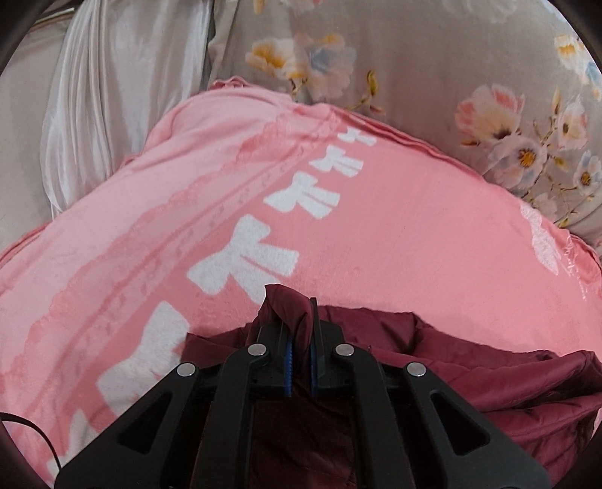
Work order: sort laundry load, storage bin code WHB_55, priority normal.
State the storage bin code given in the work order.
The storage bin code is WHB_55.

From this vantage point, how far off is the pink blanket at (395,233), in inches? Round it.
12

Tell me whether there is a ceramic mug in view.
No, there is no ceramic mug in view.

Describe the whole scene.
A black two-fingered gripper is at a shiny maroon garment lying on pink fabric decorated with white bows. Behind it is a greyish fabric with a floral print, and a pale, draped cloth hangs at the upper left.

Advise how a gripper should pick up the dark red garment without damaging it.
Pinch a fold gently and lift slowly.

